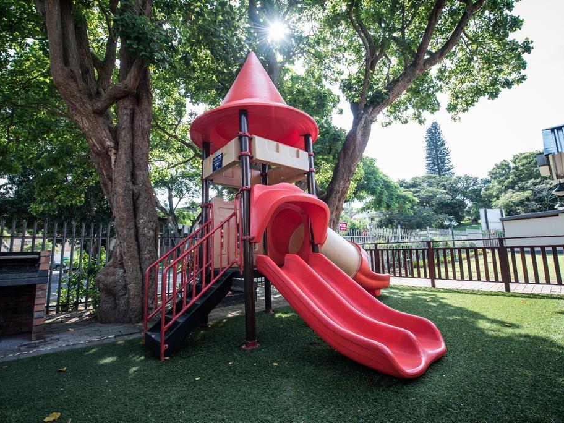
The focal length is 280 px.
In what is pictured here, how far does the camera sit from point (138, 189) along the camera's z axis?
5.96m

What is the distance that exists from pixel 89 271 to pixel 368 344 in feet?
22.5

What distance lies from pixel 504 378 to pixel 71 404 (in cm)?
399

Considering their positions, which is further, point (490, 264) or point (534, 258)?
point (490, 264)

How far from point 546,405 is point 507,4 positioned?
36.6 feet

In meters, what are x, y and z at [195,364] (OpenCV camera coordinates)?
(-1.05, 1.85, 3.37)

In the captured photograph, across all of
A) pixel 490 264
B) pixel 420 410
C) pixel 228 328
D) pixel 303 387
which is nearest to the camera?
pixel 420 410

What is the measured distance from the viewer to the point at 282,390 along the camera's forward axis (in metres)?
2.64

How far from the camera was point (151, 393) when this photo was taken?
106 inches

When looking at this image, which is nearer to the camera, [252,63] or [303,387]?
[303,387]

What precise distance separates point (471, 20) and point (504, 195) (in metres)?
37.6

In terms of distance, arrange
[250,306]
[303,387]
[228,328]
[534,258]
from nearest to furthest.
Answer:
1. [303,387]
2. [250,306]
3. [228,328]
4. [534,258]

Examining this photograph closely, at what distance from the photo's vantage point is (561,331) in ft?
12.4

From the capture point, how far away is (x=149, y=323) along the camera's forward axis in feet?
17.4

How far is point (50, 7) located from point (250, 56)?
151 inches

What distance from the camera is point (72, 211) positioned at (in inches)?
707

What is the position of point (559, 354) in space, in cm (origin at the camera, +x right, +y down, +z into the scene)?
(306, 158, 304)

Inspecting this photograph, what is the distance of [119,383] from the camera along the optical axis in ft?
9.60

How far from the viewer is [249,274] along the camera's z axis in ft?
12.9

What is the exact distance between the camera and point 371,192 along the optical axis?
26.2 metres

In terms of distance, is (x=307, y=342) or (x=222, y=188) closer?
(x=307, y=342)

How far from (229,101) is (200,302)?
3346 millimetres

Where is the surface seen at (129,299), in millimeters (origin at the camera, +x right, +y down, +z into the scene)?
(-3013, 1744, 5526)
